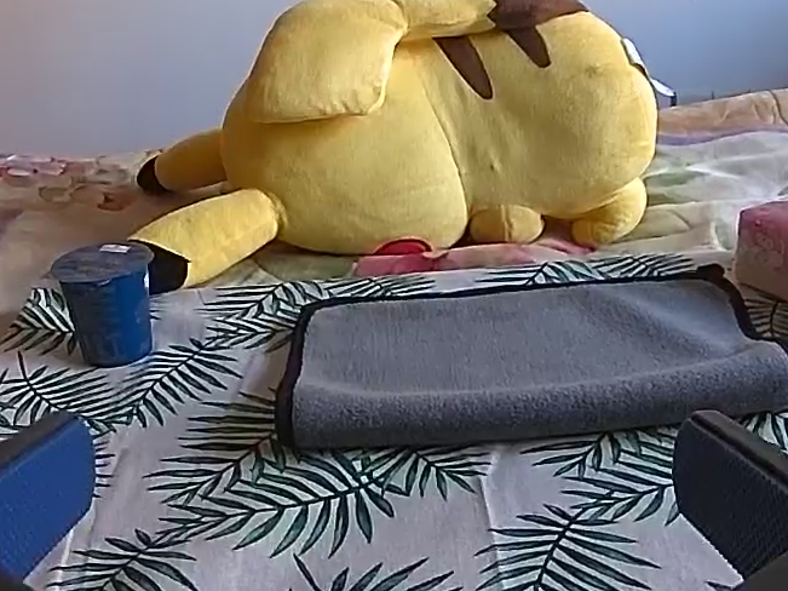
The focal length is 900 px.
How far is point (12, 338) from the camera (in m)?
0.591
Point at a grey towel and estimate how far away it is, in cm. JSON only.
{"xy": [525, 360], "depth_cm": 53.4}
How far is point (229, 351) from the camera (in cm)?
59.0
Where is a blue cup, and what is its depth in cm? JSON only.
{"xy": [105, 303], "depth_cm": 55.7}
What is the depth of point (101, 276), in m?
0.556
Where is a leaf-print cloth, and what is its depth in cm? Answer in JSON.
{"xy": [371, 523], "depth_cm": 41.2}
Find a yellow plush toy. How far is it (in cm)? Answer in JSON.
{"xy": [439, 122], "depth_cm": 77.2}
